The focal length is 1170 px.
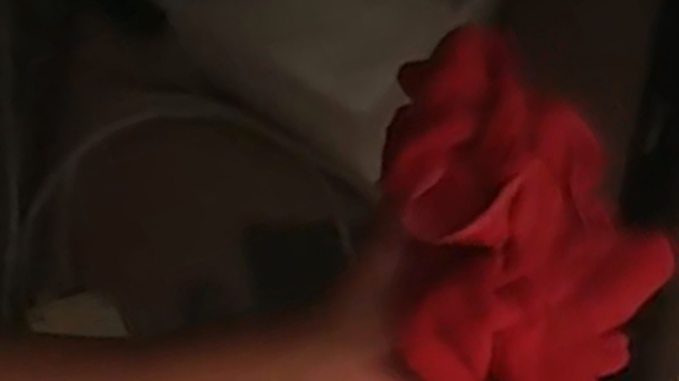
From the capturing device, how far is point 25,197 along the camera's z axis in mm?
857

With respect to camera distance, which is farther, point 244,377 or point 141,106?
point 141,106

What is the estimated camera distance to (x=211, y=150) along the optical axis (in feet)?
2.669

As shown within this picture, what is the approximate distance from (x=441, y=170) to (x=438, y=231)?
0.024 metres

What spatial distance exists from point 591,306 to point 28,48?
548 millimetres

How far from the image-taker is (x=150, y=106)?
0.824 m

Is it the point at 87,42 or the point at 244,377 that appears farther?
the point at 87,42

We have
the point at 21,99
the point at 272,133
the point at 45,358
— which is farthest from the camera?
the point at 21,99

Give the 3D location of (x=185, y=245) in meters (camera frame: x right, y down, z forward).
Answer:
(-0.107, 0.038, 0.814)

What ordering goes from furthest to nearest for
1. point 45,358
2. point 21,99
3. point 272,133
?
1. point 21,99
2. point 272,133
3. point 45,358

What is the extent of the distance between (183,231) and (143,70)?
0.390 ft

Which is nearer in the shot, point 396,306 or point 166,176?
point 396,306

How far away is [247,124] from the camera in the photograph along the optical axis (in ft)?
2.649

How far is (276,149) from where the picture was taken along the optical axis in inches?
31.55

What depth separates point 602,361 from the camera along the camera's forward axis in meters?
0.496

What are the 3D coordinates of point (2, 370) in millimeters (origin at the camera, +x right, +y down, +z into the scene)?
(-119, 63, 416)

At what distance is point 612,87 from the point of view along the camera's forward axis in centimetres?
87.6

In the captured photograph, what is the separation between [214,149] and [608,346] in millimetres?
386

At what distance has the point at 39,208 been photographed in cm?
83.4

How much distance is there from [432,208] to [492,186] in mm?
26

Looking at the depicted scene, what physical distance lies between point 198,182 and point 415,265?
0.391 metres

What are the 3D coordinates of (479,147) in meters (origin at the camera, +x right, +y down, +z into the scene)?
(0.052, -0.016, 0.434)

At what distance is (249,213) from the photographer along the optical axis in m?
0.806
